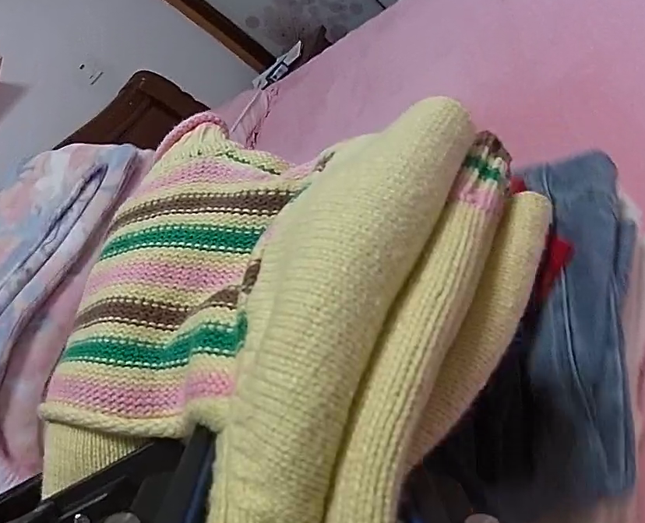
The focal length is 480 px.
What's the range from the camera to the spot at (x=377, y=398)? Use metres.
0.088 m

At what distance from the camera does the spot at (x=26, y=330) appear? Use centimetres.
59.0 cm

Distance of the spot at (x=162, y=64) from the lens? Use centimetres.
175.4 cm

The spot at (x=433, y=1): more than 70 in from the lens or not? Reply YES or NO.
NO

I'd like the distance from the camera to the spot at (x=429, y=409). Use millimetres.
98 mm

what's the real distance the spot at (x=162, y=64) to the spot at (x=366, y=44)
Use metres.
1.035 m

